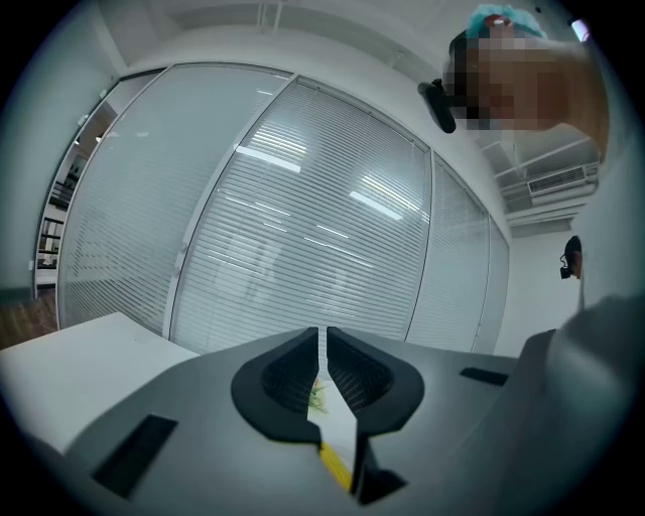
I need the actual distance from the spot at pixel (411, 128) to the spot at pixel (290, 265), not the on-screen one.
Answer: 126.4 centimeters
the depth at the spot at pixel (413, 155)?
Answer: 83.5 centimeters
checking depth order, the spot at pixel (229, 342) or the spot at pixel (403, 236) nearer the camera?
Answer: the spot at pixel (229, 342)
Is the spot at pixel (290, 265) at less than 80 centimeters from the camera? True or false?
Answer: true
What depth would a depth sensor at the camera report for the spot at pixel (411, 128)?
Answer: 81.8 centimeters
What is the distance between the camera and the spot at pixel (262, 176)?
Answer: 55.5 centimeters
